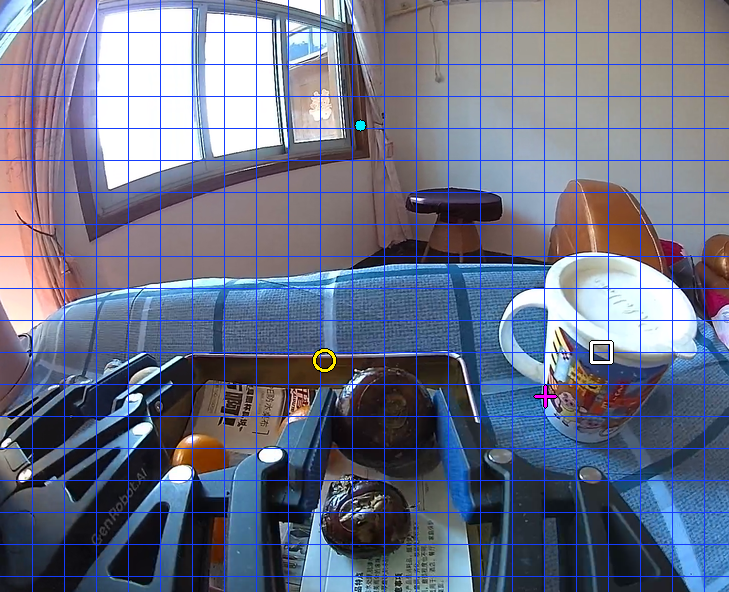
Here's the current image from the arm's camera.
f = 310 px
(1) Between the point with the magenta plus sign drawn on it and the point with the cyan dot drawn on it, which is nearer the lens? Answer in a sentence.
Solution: Going with the point with the magenta plus sign drawn on it.
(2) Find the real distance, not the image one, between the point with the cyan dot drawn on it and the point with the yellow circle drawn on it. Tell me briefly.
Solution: approx 2.16 metres
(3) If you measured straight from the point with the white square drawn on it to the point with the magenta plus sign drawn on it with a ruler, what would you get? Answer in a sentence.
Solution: The distance is about 0.07 metres.
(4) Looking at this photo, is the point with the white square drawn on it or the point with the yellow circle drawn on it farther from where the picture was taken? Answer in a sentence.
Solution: I'd go with the point with the yellow circle drawn on it.
